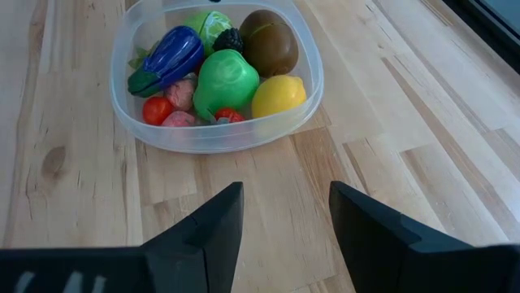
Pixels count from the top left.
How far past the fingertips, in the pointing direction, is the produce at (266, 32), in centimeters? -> 15.2 cm forward.
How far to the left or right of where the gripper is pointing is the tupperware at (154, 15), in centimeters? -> Maybe 11.7 cm to the left.
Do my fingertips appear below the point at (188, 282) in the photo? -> No.
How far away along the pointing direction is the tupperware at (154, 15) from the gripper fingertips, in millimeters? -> About 184 mm along the axis.
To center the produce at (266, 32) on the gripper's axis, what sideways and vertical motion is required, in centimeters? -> The gripper should go 1.0 cm to the left and 6.9 cm up.
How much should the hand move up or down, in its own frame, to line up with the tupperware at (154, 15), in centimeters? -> Go 8.6 cm up.
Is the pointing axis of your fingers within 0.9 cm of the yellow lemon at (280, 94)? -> No.
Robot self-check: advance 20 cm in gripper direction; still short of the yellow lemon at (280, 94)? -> No.
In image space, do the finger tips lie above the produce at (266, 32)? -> No.
